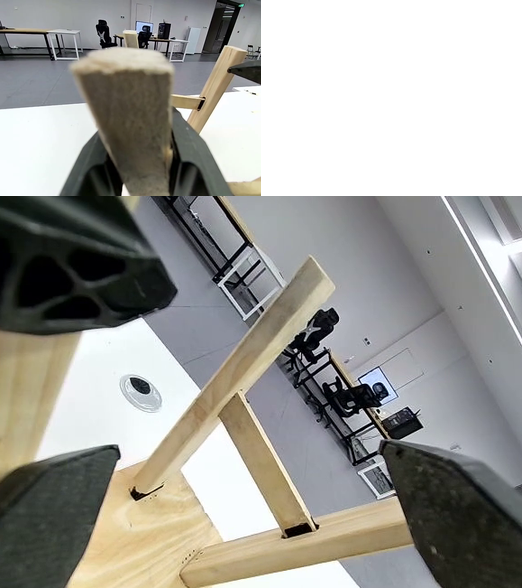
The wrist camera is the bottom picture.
Prompt: Need depth of the spot at pixel (67, 514) from the camera. I need it in m.
Response: About 0.063m

Prompt: Nearer to camera: the spot at pixel (137, 584), or the spot at pixel (485, 550)?
Response: The spot at pixel (485, 550)

Prompt: For my depth test, please say which of the spot at pixel (261, 478) and the spot at pixel (198, 543) is the farther object.
Response: The spot at pixel (198, 543)

Prompt: From this vantage point, how far off is the spot at pixel (205, 434), in m?
Response: About 0.226m

Prompt: If you stretched a string from the spot at pixel (205, 434) straight to the spot at pixel (261, 478), how long would it be, in m?
Response: About 0.061m

Prompt: Guess how far the spot at pixel (78, 465) is from the lens. I need it in m.
Response: About 0.067m

Prompt: Any idea how far the spot at pixel (67, 514) is from the spot at pixel (137, 584), in m?
Response: About 0.191m

